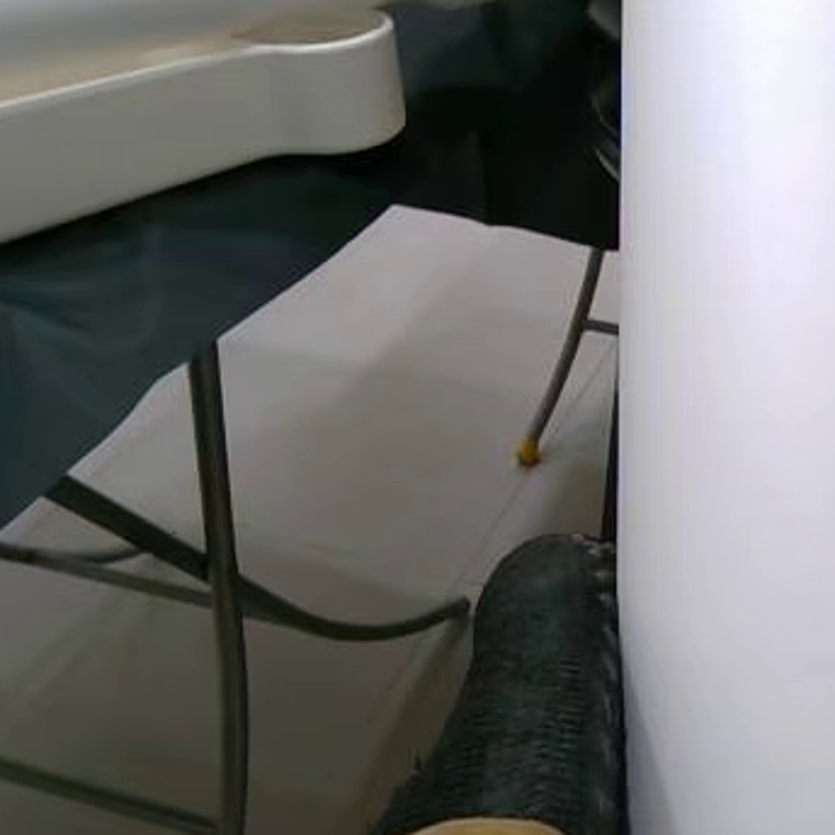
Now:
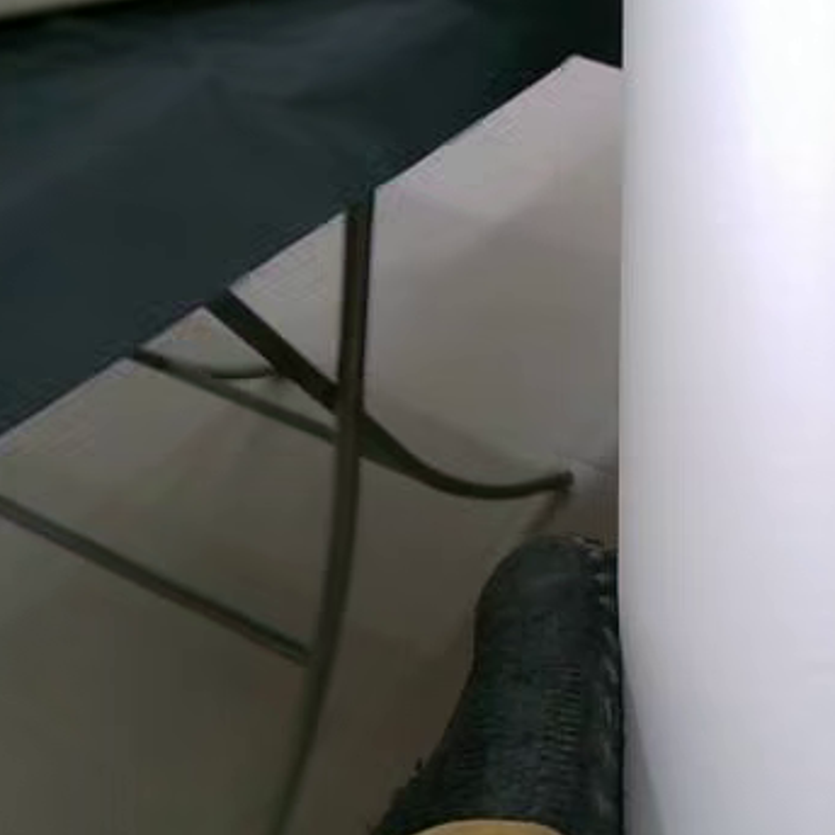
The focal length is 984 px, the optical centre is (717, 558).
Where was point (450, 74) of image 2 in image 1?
[255, 265]
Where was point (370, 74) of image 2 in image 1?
[176, 278]
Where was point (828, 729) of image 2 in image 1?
moved
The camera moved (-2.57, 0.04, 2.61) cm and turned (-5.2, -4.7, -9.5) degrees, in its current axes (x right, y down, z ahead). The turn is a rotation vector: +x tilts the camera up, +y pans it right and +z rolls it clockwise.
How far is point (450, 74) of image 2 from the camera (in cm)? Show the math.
Same point in image 1: (255, 265)
Lens distortion: small
Without the rotation = (255, 265) rotated by (5.2, 4.7, 9.5) degrees = (397, 110)
Disparity in x = 397 − 450 = -53 px
Pixels from centre = 397 − 717 = -320 px
Depth = (focal length × move right − pixels from centre × move ahead) / disparity = (984 × (-2.57) − (-320) × 2.61) / (-53) = (-2528.88 − (-835.2)) / (-53) = -1693.68 / (-53) = 32.0 cm
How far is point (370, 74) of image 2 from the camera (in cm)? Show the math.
Same point in image 1: (176, 278)
Lens distortion: small
Without the rotation = (176, 278) rotated by (5.2, 4.7, 9.5) degrees = (320, 112)
Disparity in x = 320 − 370 = -50 px
Pixels from centre = 320 − 717 = -397 px
Depth = (focal length × move right − pixels from centre × move ahead) / disparity = (984 × (-2.57) − (-397) × 2.61) / (-50) = (-2528.88 − (-1036.17)) / (-50) = -1492.71 / (-50) = 29.9 cm
